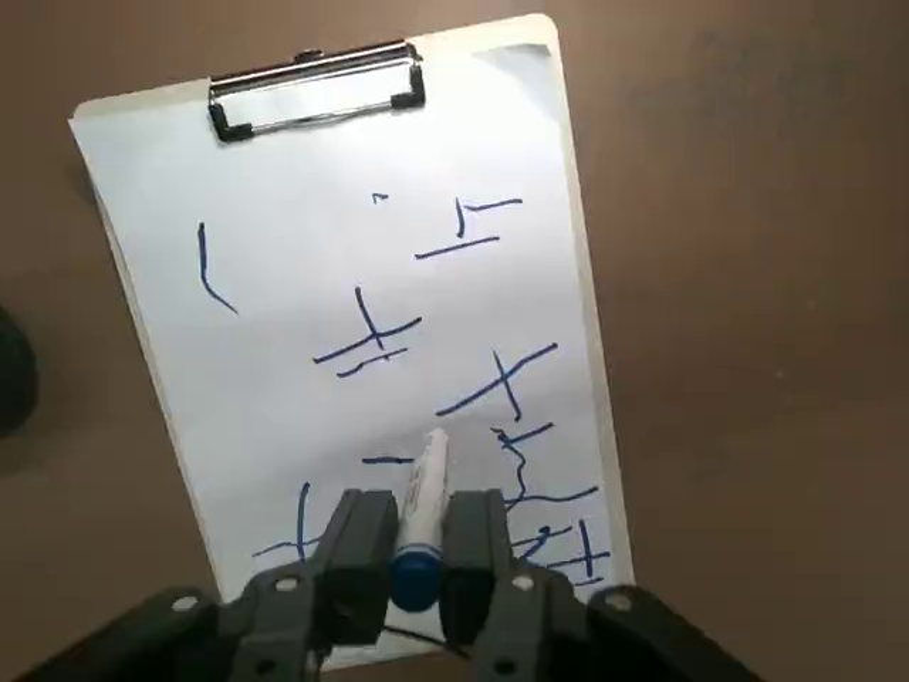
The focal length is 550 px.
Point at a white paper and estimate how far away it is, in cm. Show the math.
Location: (314, 213)
Endpoints: (156, 383), (582, 316)
Size in the image = √((582 - 156)² + (383 - 316)²) = 431 px
True size ≈ 21.4 cm
Distance = focal length · true size / size in the image = 550 · 21.4 / 431 = 27.3 cm
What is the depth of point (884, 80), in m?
0.256
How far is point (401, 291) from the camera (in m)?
0.266
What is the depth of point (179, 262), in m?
0.259
